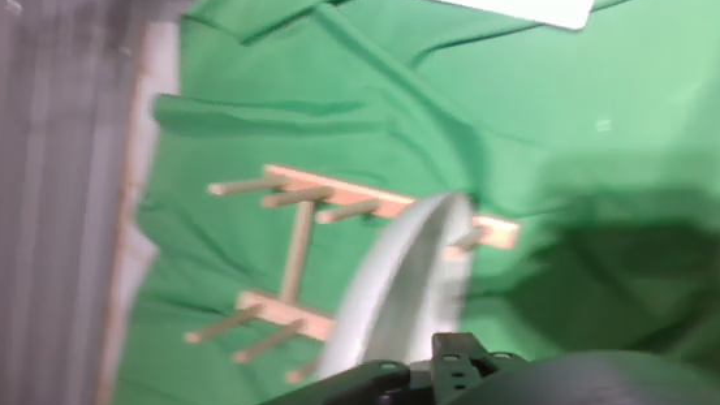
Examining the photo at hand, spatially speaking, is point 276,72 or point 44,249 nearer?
point 276,72

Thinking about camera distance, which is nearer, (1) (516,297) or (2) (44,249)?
(1) (516,297)

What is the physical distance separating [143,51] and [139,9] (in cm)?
3.9

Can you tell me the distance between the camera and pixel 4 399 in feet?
2.168

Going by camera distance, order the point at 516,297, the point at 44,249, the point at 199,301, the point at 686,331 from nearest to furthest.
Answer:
1. the point at 686,331
2. the point at 516,297
3. the point at 199,301
4. the point at 44,249

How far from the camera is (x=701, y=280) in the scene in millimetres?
375

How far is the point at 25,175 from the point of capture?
635 millimetres

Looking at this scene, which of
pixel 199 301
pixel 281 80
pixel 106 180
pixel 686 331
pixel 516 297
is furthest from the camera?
pixel 106 180

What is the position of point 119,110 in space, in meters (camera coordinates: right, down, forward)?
(-0.235, -0.090, 0.577)

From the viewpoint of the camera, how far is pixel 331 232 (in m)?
0.490

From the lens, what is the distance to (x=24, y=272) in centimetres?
64.3

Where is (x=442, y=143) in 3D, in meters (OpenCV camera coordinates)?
(0.062, -0.044, 0.445)

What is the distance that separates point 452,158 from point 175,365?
1.085 ft

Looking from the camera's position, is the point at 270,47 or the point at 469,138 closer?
the point at 469,138

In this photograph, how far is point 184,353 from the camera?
555mm

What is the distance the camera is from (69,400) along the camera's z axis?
0.621 meters

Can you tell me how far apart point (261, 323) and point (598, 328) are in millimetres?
275

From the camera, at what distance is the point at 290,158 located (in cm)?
49.5

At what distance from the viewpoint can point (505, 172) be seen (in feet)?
1.388

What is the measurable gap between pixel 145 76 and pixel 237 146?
130mm

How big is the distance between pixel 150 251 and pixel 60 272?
0.422 ft

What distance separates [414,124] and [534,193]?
10.4 cm

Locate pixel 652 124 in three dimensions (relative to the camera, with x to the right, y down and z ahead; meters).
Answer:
(0.192, -0.051, 0.389)
